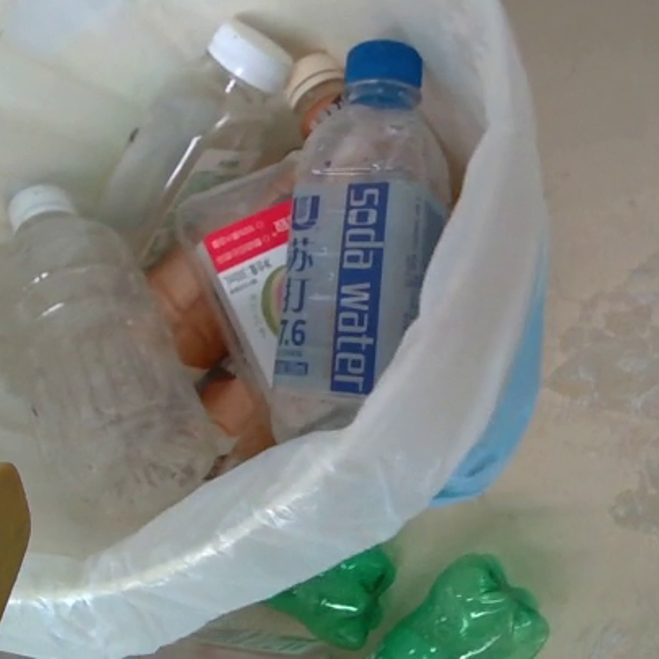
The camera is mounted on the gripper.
If this photo were flipped top to bottom, would the blue-capped bottle located at (x=371, y=193) appear to the right or left of the white cap located at (x=240, y=48)? Right.
Wiping the photo from its left edge toward its right edge, which gets reached sooner, the blue-capped bottle located at (x=371, y=193) or the white cap located at (x=240, y=48)? The white cap.
